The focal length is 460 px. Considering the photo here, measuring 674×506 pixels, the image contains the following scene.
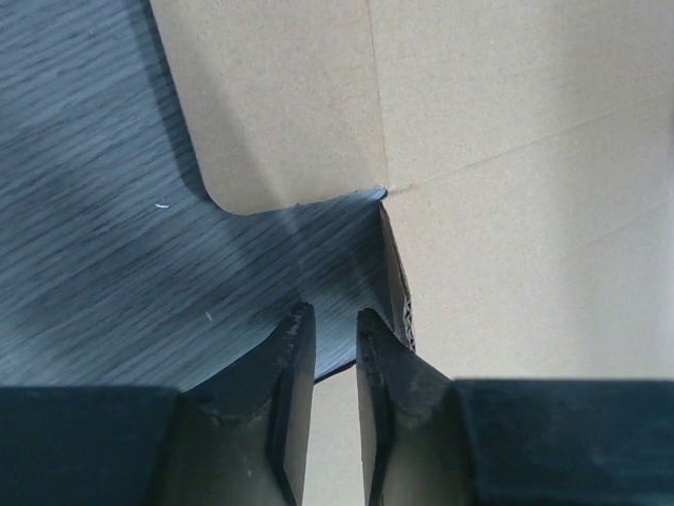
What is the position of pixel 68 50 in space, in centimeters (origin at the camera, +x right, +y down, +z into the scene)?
(-5.7, -4.3, 9.6)

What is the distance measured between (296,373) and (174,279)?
0.050 meters

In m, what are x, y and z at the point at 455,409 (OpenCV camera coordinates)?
(0.009, 0.012, 0.035)

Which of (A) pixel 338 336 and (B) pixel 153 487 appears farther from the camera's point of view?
(A) pixel 338 336

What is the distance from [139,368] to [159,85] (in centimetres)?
7.6

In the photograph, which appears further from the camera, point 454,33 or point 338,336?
point 338,336

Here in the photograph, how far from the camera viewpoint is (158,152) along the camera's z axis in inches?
4.39

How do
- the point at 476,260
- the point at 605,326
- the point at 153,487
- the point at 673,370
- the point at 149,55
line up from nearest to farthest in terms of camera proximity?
the point at 153,487
the point at 149,55
the point at 476,260
the point at 605,326
the point at 673,370

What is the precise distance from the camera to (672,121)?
21.5 cm

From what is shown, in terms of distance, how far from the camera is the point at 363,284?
0.158 meters

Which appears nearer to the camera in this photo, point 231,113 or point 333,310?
point 231,113

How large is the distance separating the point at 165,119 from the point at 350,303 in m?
0.083

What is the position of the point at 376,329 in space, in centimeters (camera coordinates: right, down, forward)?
(1.0, 1.9, 11.3)

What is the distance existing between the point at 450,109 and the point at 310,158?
53 mm

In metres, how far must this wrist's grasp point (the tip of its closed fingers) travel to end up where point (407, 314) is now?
0.030

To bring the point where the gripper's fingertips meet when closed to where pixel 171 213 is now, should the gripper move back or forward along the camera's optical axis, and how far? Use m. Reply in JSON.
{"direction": "back", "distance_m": 0.031}

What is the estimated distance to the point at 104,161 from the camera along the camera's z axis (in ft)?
0.349

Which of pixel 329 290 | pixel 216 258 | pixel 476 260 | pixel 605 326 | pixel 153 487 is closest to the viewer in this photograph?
pixel 153 487

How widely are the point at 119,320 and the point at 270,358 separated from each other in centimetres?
5.2

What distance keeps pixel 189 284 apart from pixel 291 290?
0.032 meters

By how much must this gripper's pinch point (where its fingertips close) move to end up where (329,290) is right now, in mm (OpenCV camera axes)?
(-1, -6, 3)

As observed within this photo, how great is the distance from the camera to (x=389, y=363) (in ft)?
0.296

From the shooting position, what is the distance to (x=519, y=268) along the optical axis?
19.7 cm

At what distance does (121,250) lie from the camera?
11.5 cm

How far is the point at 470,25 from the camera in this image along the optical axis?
5.59 inches

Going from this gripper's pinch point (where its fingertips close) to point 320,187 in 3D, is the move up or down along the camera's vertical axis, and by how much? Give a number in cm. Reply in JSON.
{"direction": "up", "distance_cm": 3.9}

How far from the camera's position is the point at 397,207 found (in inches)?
6.03
